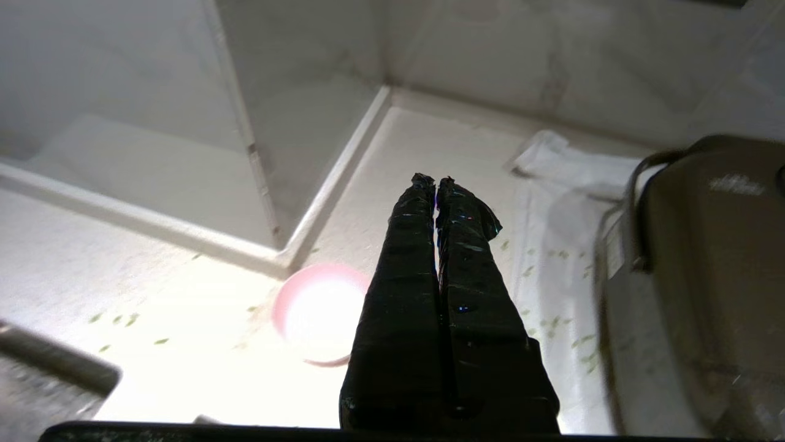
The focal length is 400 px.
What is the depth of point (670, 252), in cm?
37.3
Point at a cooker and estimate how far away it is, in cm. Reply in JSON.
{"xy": [706, 276], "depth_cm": 32.6}
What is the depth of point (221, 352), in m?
0.455
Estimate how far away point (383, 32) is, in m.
0.660
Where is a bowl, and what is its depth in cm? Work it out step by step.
Pixel: (309, 312)
Opposite edges: (303, 359), (329, 263)
Size in pixels = sqrt((329 - 303)**2 + (359 - 263)**2) = 99 px
Physical size ~ 11.2 cm
Depth = focal length * physical size / size in pixels = 400 * 11.2 / 99 = 45.3 cm
